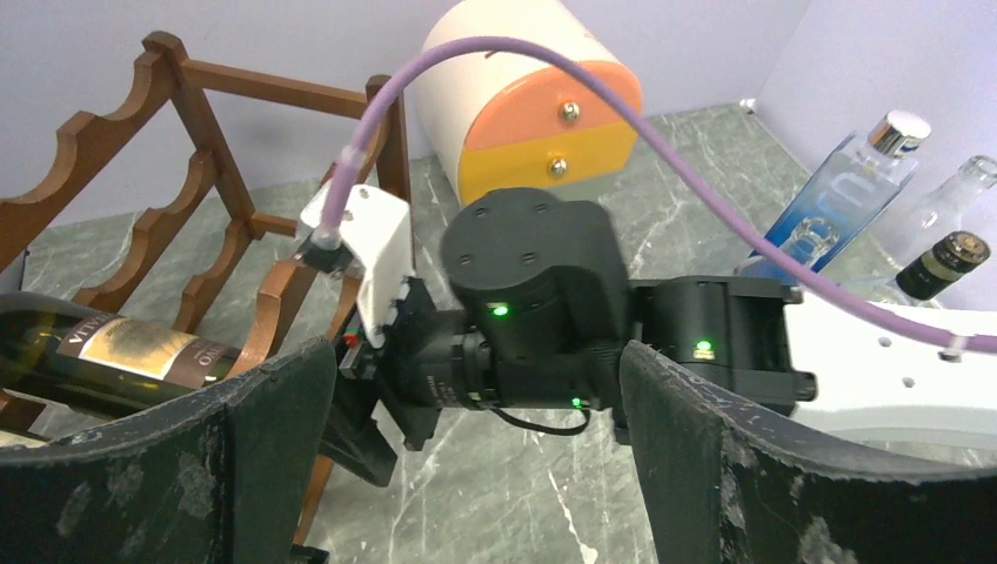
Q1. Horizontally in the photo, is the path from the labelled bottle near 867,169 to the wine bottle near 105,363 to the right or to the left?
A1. left

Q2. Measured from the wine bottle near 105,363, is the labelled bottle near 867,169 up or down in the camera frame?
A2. up

